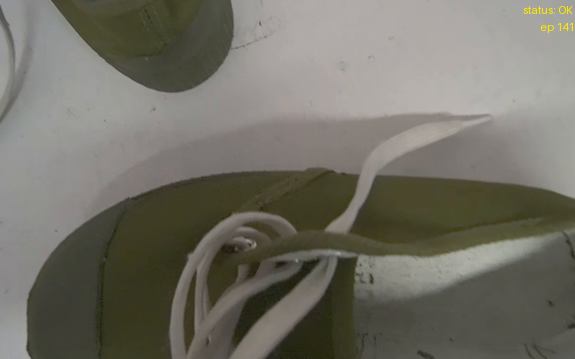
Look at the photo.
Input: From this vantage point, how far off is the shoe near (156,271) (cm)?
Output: 15.6
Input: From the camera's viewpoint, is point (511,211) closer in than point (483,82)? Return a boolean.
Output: True
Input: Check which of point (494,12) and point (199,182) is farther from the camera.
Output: point (494,12)
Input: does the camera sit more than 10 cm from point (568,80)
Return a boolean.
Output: True
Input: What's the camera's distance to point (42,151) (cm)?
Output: 21.2
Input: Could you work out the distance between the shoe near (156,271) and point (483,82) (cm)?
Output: 17.8
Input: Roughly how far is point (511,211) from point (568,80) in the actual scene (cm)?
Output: 9.6
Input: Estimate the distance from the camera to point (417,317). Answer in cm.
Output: 18.9
